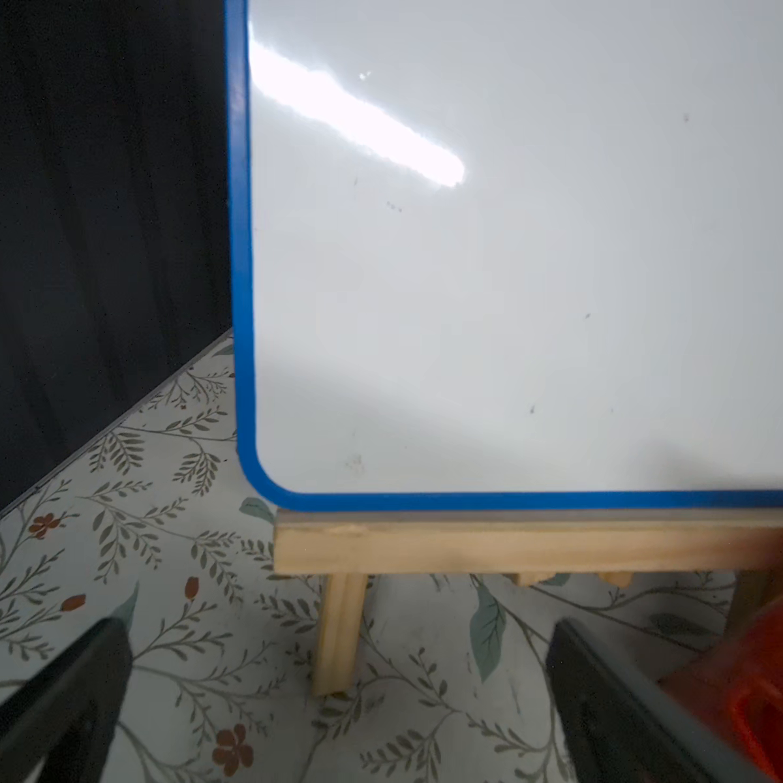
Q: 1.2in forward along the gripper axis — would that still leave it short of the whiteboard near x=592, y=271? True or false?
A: True
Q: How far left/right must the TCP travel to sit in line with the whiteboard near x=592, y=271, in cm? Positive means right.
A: 7.3
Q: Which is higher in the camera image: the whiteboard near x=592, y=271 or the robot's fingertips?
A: The whiteboard near x=592, y=271
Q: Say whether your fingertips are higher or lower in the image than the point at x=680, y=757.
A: Higher
